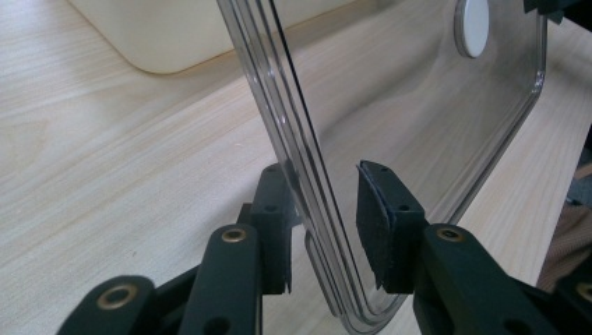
### So how far away from us is the cream box @ <173, 27> in this picture? Round it. If it isn't there, say "skip".
~17 cm.

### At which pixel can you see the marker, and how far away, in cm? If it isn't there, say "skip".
skip

### How far does the surface at <83, 226> lie from the point of view of this shot? Round it.
~14 cm.

